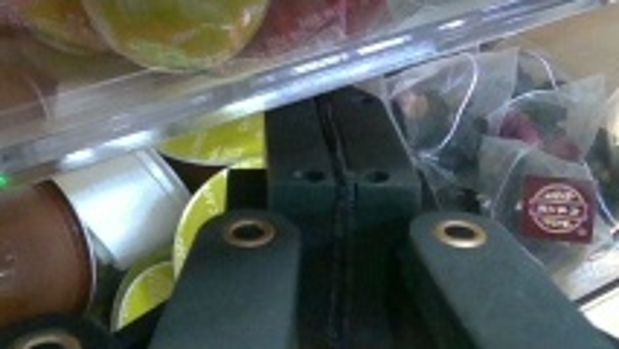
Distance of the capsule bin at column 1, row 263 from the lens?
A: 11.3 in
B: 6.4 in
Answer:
B
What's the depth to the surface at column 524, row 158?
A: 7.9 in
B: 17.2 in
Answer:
A
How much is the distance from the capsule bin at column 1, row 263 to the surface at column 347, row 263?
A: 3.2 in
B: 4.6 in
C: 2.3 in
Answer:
B
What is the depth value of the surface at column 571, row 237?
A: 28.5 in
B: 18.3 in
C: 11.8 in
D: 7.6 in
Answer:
D
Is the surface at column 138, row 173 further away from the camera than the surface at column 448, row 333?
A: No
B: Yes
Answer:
B
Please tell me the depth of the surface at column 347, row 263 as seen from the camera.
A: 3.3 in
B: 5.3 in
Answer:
A
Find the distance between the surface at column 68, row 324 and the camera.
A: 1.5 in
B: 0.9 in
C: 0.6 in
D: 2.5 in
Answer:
D
